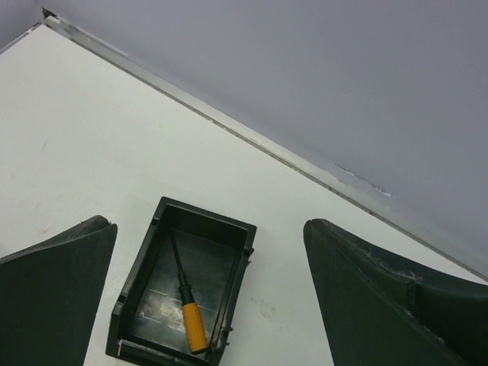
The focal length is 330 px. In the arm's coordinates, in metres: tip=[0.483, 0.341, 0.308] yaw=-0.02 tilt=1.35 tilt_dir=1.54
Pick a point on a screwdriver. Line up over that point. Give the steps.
Screwdriver: pixel (194, 324)
Spot straight below the gripper: (191, 304)
Error right in the picture ≈ 0.004 m
Error up in the picture ≈ -0.023 m
Picture right, in the arm's axes = (cos(yaw), sin(yaw)) = (cos(-0.02), sin(-0.02)) = (1.000, -0.020)
Picture up, in the arm's axes = (-sin(yaw), cos(yaw)) = (0.020, 1.000)
Move = error right × picture right + error up × picture up = 0.004 × (1.000, -0.020) + (-0.023) × (0.020, 1.000) = (0.004, -0.023) m
Goal = tip + move = (0.483, 0.341) + (0.004, -0.023) = (0.487, 0.318) m
Distance to move = √(0.004² + (-0.023)²) = 0.023 m
Lined up before moving (within 0.02 m)? 0.023 ≥ 0.02, so no
